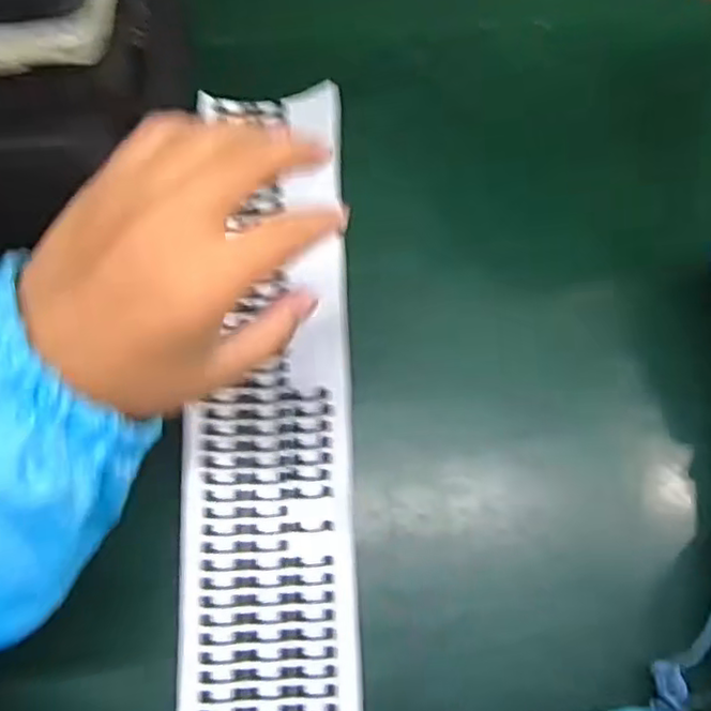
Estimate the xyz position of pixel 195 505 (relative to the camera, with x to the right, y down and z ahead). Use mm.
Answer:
(-74, 70, 321)

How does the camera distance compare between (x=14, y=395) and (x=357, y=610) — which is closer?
(x=14, y=395)

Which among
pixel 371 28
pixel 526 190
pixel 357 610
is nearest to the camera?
pixel 357 610

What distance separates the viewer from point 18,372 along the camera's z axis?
20.8 centimetres

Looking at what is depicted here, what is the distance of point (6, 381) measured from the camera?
209 mm

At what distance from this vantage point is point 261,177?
233mm

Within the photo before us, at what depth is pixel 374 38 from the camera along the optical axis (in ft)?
1.430

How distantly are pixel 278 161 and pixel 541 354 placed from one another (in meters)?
0.178

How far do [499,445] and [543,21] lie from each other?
0.267 m

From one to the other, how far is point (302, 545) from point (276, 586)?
2.2 centimetres

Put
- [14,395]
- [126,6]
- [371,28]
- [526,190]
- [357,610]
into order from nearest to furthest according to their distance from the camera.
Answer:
[14,395] < [357,610] < [126,6] < [526,190] < [371,28]

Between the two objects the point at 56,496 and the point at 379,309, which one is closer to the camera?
the point at 56,496

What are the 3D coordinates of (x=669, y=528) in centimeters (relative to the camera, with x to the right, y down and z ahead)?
(14.8, 8.1, 32.4)

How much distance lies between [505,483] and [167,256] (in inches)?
8.02

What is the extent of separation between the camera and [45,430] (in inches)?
8.25

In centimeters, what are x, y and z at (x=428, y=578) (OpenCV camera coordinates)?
(3.4, 10.4, 32.0)

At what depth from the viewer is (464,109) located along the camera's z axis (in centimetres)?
41.8

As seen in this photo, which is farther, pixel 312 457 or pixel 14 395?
pixel 312 457

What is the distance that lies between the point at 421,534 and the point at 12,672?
0.667ft

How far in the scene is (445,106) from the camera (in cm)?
42.0

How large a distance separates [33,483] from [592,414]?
25.3cm

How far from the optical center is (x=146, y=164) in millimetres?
227

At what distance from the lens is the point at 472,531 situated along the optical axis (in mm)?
327
